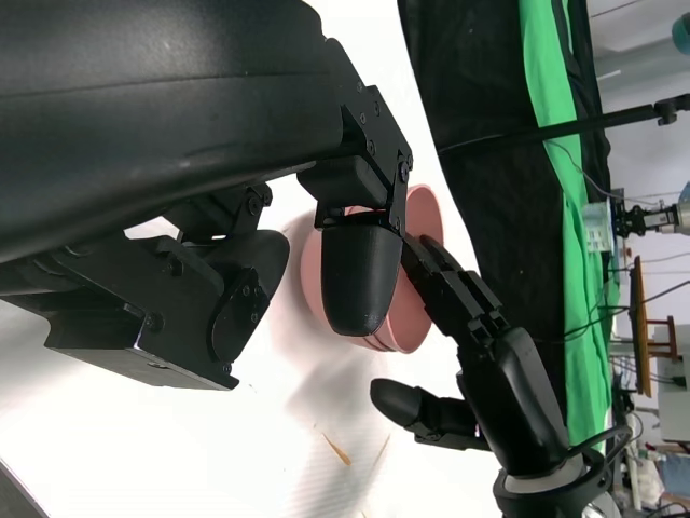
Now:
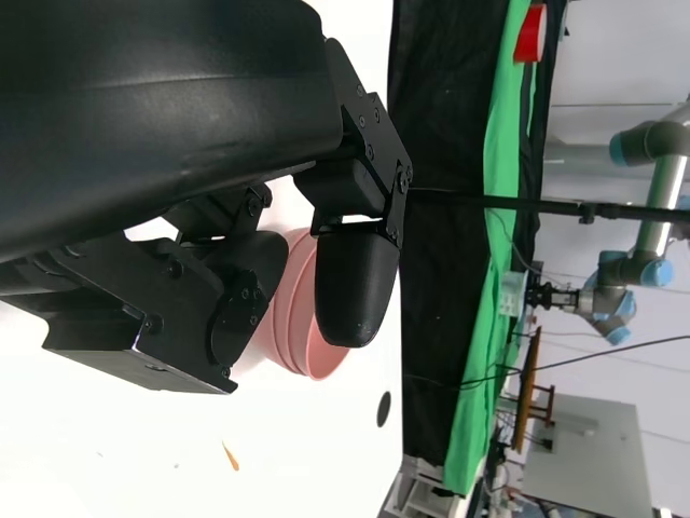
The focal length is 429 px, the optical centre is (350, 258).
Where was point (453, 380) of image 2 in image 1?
[554, 332]
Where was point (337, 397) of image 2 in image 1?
[434, 372]
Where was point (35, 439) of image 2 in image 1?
[137, 465]
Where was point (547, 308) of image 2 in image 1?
[641, 234]
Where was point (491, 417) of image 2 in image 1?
[606, 364]
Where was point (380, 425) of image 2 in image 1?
hidden
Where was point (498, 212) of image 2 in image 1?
[559, 141]
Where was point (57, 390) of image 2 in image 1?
[145, 413]
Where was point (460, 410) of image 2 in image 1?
[570, 363]
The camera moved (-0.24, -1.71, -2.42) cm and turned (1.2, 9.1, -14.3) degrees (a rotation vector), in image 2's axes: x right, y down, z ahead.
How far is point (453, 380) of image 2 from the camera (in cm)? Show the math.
Same point in image 1: (554, 332)
Lens distortion: small
Corrected for the turn = (554, 332) rotated by (-1.2, -9.1, 14.3) degrees = (453, 374)
Shift in y = 374 - 380 = -6 px, too small to triangulate
Depth ≈ 103.5 cm
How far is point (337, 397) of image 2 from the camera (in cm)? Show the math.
Same point in image 1: (434, 372)
Lens distortion: small
Corrected for the turn = (434, 372) rotated by (-1.2, -9.1, 14.3) degrees = (334, 389)
Shift in y = 389 - 397 = -8 px, too small to triangulate
Depth ≈ 53.5 cm
